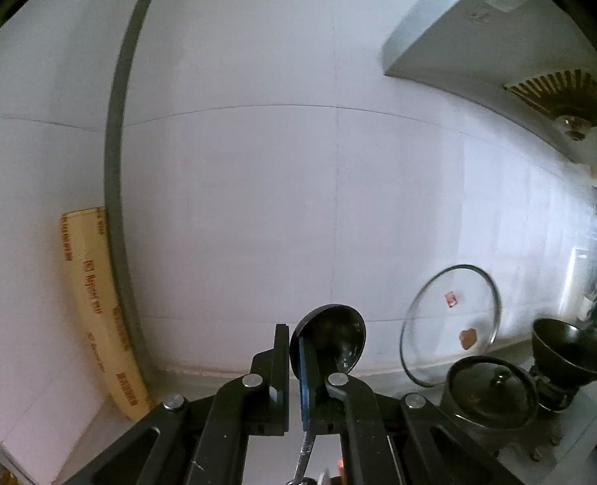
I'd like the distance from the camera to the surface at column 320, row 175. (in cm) Approx. 45.9 cm
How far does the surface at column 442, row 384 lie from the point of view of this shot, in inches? Approx. 19.9 in
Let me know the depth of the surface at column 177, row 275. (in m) Approx. 0.481 m
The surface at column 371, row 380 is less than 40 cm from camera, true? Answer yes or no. No
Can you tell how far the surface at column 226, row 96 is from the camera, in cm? Approx. 41.5 cm
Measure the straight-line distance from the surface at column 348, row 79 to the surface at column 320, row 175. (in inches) Approx. 8.4 in
